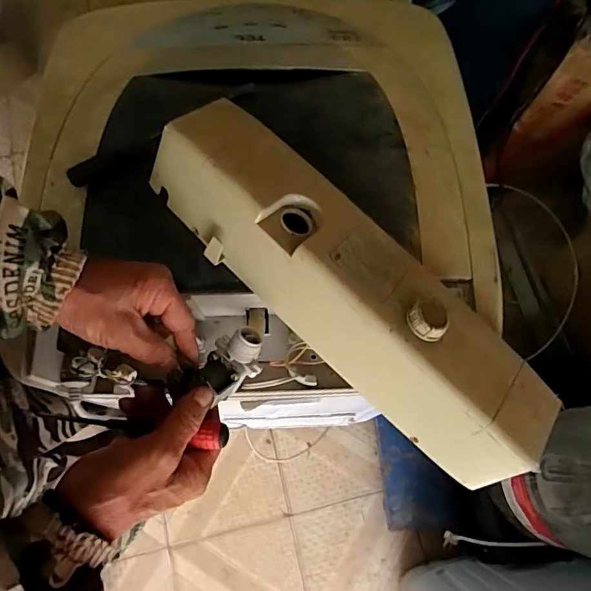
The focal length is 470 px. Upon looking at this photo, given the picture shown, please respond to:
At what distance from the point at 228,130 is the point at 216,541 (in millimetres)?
1058

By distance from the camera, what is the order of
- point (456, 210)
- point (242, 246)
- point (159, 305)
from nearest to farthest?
point (159, 305) → point (242, 246) → point (456, 210)

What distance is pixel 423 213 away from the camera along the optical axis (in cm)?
47.2

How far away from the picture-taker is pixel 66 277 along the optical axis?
1.069 ft

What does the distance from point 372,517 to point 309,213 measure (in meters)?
1.005

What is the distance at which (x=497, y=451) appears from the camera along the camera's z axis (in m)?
0.375

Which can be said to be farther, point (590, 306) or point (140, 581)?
point (140, 581)

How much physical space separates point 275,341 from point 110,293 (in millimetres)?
209

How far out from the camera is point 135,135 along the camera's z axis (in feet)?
1.634

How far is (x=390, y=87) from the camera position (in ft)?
1.717

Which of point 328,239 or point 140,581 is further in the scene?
point 140,581

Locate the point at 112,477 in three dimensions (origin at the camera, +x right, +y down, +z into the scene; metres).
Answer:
(-0.122, 0.121, 0.311)

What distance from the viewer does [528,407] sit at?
401 millimetres

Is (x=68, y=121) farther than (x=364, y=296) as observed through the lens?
Yes

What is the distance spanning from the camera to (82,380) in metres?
0.475

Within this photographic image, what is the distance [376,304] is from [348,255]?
0.050 metres

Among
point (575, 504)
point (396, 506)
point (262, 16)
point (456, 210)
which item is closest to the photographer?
point (456, 210)

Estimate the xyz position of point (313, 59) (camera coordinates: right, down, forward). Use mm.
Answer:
(20, -272, 537)

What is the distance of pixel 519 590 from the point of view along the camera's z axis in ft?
2.750

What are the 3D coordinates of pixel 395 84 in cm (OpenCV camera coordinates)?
(11.2, -23.8, 52.5)

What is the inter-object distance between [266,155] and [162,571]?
112.2 cm

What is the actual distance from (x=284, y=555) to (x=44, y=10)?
69.52 inches

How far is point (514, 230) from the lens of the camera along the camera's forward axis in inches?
49.10
